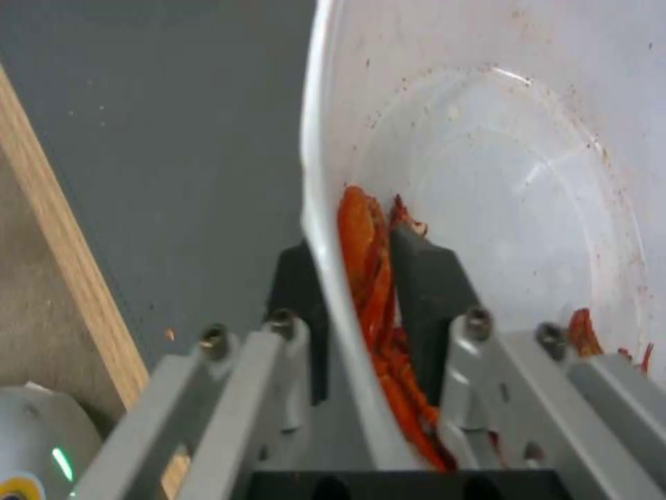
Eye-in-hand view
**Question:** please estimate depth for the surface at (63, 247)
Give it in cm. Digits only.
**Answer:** 16.5

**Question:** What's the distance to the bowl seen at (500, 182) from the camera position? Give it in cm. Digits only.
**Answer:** 17.0

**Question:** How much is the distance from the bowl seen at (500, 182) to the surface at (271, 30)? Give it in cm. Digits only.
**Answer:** 14.4

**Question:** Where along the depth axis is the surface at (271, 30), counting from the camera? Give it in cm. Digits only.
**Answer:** 19.9

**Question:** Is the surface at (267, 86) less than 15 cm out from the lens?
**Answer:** no

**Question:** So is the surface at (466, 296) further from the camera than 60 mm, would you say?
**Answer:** yes

